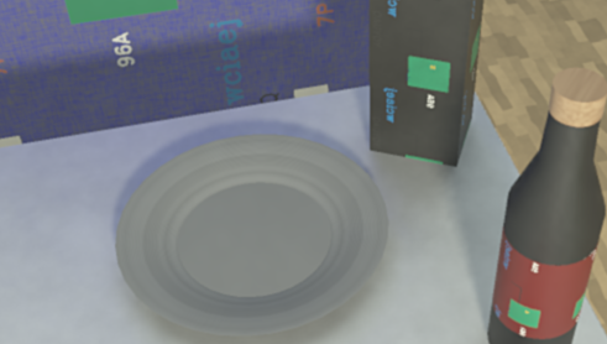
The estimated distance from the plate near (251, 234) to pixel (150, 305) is 103 millimeters.
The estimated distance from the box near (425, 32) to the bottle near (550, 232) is 220 millimeters.
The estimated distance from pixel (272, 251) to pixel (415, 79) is 175 millimeters.
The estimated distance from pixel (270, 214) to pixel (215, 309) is 105 millimeters.
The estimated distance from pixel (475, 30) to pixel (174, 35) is 513 millimeters.
